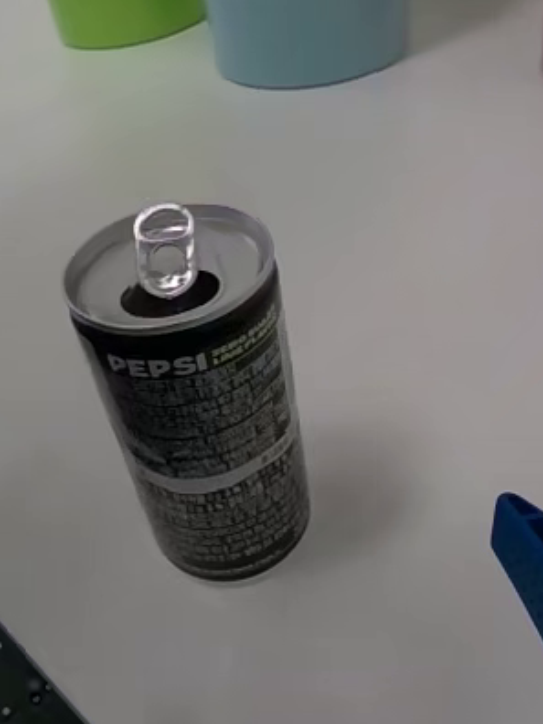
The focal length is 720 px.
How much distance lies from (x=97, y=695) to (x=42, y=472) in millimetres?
89

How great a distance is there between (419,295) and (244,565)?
151 mm

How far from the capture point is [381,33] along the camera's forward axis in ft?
1.619

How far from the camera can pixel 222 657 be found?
0.677 ft

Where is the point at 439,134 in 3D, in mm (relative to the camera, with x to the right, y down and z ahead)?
(100, -136, 427)

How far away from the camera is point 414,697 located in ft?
0.634

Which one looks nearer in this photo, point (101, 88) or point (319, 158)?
point (319, 158)

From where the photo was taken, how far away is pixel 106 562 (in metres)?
0.233

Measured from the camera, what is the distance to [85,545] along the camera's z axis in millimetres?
239

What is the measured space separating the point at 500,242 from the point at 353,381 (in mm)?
113

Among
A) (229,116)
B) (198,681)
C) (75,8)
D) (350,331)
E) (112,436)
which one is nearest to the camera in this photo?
(198,681)

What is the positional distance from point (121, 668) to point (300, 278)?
7.44 inches

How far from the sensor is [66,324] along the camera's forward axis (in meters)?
0.329

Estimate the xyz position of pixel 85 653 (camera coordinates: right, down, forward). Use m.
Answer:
(-0.054, 0.085, 0.211)

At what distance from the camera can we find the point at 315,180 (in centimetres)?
40.3

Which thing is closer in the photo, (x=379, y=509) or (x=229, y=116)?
(x=379, y=509)

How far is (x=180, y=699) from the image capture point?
198mm

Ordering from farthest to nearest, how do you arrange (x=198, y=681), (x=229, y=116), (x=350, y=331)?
1. (x=229, y=116)
2. (x=350, y=331)
3. (x=198, y=681)

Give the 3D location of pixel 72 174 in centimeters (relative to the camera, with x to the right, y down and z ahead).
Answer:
(-12.7, -12.0, 44.6)

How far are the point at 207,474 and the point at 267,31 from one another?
39.0 cm

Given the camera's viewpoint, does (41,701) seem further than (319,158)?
No

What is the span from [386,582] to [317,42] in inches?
15.19

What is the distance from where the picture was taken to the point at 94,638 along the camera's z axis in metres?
0.214
